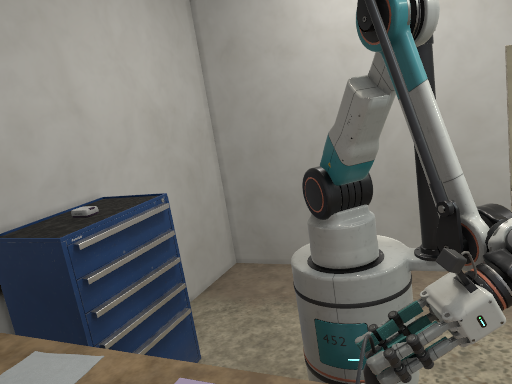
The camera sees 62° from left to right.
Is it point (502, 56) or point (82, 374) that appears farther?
point (502, 56)

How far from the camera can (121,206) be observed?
2112 millimetres

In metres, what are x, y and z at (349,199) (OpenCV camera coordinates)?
(0.210, 0.017, 0.959)

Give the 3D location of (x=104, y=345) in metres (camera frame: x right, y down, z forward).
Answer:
(-0.622, 0.630, 1.757)

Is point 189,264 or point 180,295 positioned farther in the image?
point 189,264

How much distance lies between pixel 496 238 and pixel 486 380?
1.665 meters

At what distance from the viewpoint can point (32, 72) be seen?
6.873 feet

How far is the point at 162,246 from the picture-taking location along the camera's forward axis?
7.102 ft

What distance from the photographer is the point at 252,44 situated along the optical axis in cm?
321.4

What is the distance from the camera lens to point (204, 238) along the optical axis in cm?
336.2

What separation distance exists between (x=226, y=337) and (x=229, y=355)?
0.198 m

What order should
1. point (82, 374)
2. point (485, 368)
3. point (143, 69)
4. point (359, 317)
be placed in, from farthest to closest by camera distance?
point (143, 69), point (485, 368), point (359, 317), point (82, 374)

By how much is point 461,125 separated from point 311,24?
1.219 metres

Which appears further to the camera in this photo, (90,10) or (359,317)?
(90,10)

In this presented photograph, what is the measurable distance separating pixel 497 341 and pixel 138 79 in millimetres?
2546

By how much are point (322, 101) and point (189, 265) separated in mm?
1547

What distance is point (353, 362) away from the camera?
0.983m

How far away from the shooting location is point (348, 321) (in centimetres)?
96.3

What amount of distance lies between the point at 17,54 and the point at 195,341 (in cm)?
171.8

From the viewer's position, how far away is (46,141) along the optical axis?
214.5cm

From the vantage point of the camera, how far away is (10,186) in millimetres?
1965

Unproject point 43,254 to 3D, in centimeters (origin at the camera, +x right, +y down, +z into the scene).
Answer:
(-84.2, 24.8, 169.6)

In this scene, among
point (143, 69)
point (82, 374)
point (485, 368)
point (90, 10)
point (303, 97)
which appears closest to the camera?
point (82, 374)
